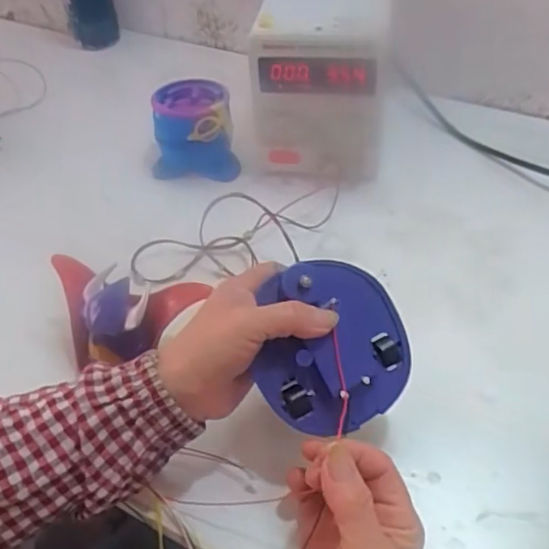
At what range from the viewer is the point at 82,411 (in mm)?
347

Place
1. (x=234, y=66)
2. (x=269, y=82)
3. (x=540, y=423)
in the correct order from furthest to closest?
1. (x=234, y=66)
2. (x=269, y=82)
3. (x=540, y=423)

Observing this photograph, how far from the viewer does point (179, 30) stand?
2.815 feet

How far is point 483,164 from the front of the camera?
2.102ft

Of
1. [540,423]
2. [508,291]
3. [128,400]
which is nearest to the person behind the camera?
[128,400]

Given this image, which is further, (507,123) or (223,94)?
(507,123)

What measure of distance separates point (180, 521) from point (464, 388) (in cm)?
22.9

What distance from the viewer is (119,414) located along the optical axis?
35.0cm

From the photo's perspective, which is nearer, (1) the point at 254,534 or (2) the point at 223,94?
(1) the point at 254,534

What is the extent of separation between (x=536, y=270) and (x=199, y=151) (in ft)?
1.122

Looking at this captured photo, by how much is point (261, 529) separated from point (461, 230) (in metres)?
0.328

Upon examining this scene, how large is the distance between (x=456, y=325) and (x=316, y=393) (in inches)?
6.73

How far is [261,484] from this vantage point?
0.414 metres

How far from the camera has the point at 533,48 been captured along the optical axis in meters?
0.704

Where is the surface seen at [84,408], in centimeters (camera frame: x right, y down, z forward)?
(-11.0, 7.7, 34.7)

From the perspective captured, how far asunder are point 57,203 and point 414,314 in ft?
1.336

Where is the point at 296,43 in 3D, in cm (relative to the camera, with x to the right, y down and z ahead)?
(2.0, -20.6, 54.8)

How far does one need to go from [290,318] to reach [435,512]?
0.534 ft

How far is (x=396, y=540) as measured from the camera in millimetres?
329

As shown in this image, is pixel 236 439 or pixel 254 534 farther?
pixel 236 439

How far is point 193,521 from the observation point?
398 millimetres

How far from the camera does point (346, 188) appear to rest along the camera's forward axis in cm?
62.4

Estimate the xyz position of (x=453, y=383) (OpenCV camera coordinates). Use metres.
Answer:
(0.137, 0.083, 0.466)
